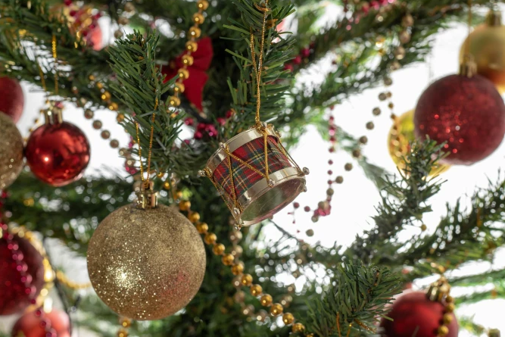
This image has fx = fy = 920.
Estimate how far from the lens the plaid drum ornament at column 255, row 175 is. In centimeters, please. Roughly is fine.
about 46 centimeters

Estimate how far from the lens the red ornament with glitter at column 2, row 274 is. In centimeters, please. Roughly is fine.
about 66 centimeters

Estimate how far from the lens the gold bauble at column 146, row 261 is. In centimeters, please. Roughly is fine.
about 47 centimeters

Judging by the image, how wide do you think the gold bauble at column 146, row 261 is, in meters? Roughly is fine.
about 0.06 meters

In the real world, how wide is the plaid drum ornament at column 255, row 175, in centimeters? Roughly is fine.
about 4 centimeters

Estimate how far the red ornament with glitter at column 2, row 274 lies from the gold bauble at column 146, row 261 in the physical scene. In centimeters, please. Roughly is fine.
about 23 centimeters

